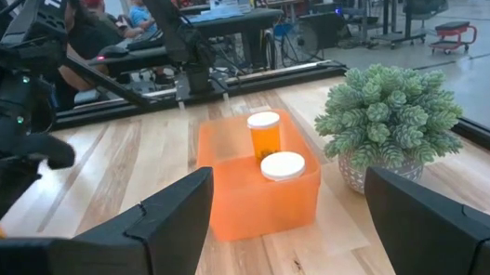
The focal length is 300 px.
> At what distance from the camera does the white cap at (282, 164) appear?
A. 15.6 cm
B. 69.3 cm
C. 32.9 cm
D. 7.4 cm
C
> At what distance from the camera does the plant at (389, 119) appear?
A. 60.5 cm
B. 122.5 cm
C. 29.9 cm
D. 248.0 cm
C
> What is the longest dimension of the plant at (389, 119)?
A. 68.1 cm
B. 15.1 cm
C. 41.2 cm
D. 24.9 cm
B
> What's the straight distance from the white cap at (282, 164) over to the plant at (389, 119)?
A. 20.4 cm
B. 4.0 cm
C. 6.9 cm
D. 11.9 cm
D
